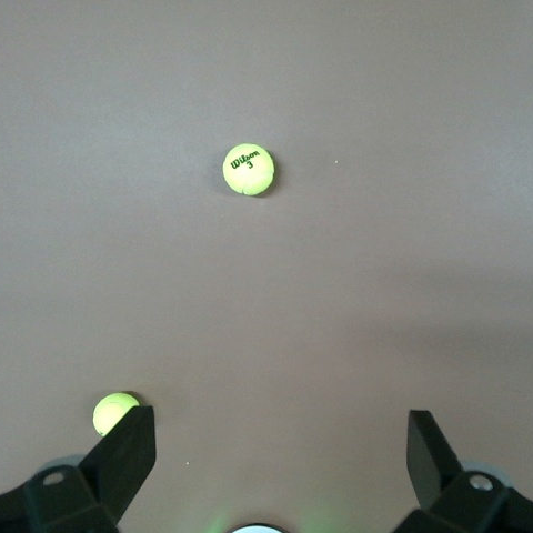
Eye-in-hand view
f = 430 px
Query: How much jaw opening does the tennis ball at pixel [247, 163] require?
Result: 66 millimetres
Query: Work out how far the tennis ball at pixel [247, 163] is from the camera's viewpoint.
Result: 567 millimetres
